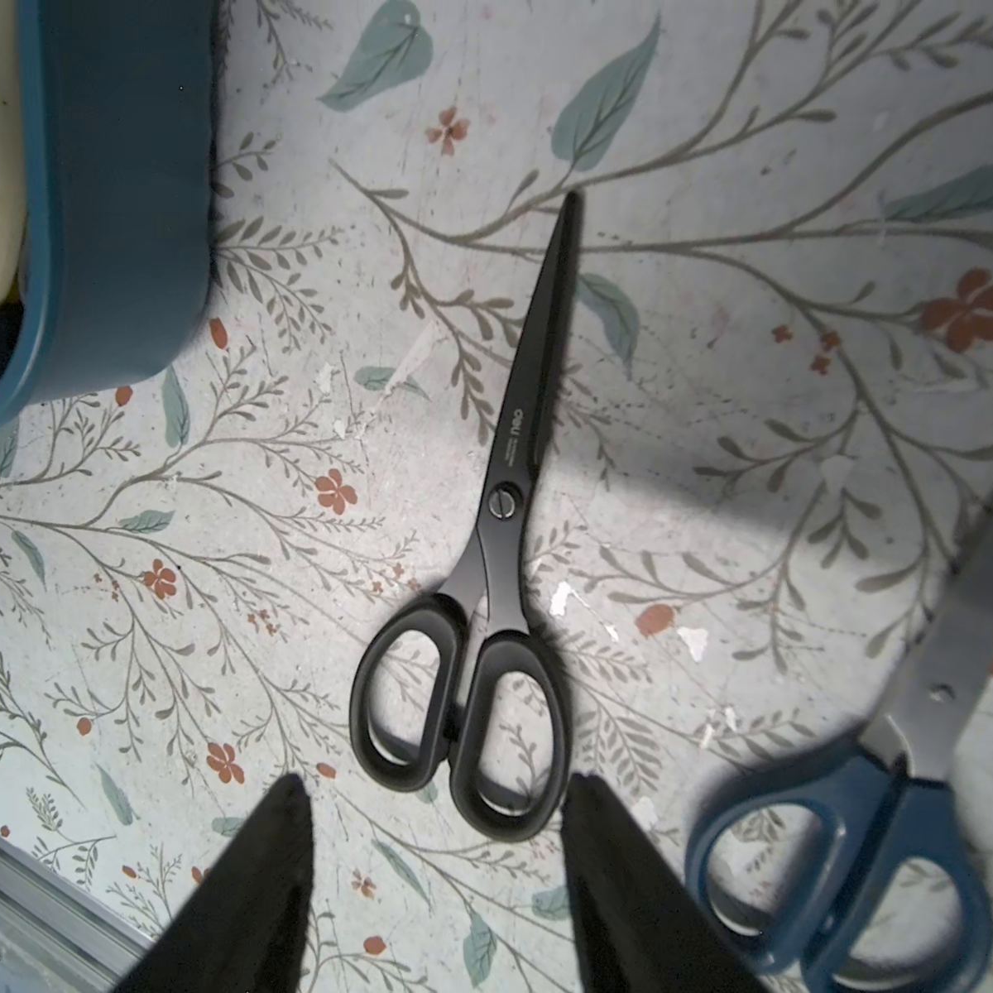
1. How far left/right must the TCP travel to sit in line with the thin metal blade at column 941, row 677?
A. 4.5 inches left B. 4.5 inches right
B. 4.5 inches right
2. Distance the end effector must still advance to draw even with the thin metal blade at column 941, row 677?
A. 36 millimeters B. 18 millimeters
A. 36 millimeters
